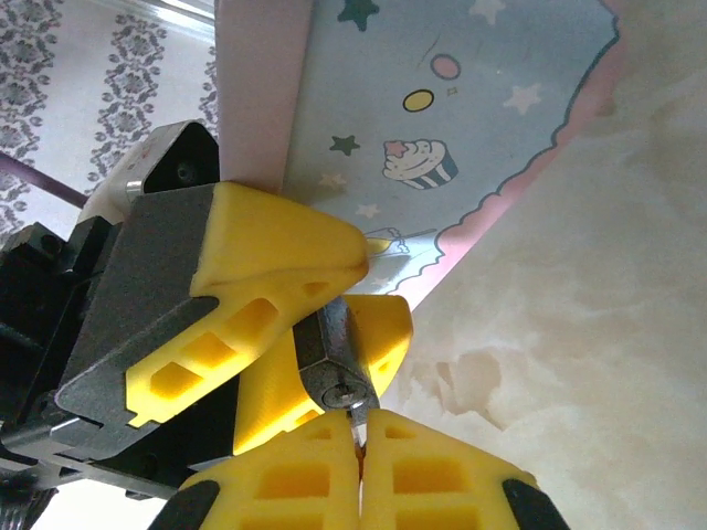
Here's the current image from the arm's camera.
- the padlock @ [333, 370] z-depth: 0.095 metres
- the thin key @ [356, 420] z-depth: 0.087 metres
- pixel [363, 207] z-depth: 0.113 metres
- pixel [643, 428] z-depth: 0.111 metres
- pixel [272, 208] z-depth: 0.103 metres
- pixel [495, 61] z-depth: 0.078 metres
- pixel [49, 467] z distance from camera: 0.109 metres
